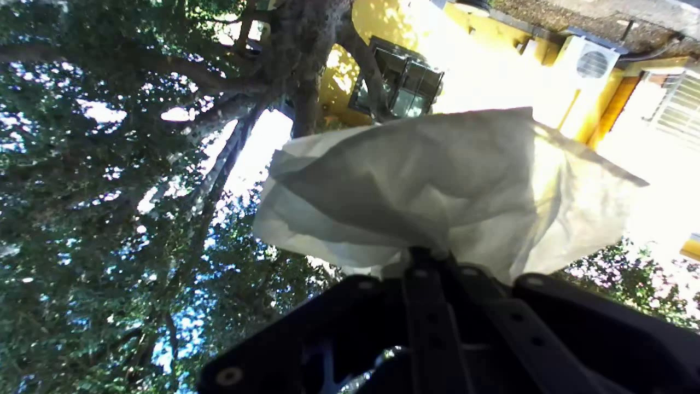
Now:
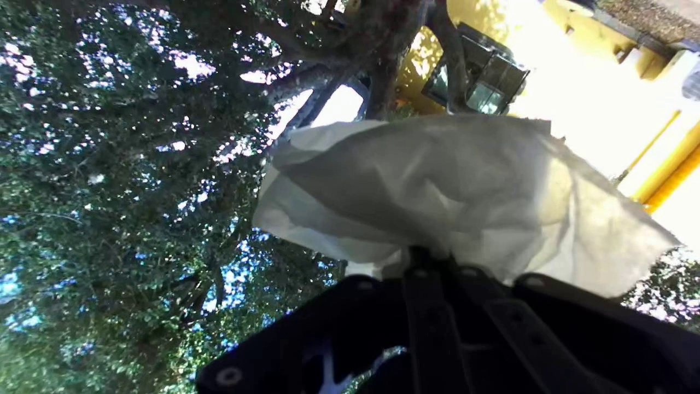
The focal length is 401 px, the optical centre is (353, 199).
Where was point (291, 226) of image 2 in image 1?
moved
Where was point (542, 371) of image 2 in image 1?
on the gripper
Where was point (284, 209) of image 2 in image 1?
moved
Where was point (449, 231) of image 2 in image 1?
moved
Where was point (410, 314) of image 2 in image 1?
on the gripper
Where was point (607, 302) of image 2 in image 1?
on the gripper
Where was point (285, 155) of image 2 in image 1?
moved
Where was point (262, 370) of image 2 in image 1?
on the gripper
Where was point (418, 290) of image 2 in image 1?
on the gripper
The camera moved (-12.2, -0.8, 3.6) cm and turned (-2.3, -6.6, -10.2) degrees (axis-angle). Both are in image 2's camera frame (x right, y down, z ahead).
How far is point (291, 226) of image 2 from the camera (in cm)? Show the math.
Match in image 1: it moved, so can't triangulate
Depth: about 15.6 cm
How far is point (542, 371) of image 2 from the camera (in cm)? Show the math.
Match in image 1: it moves with the camera, so can't triangulate
Depth: about 7.3 cm
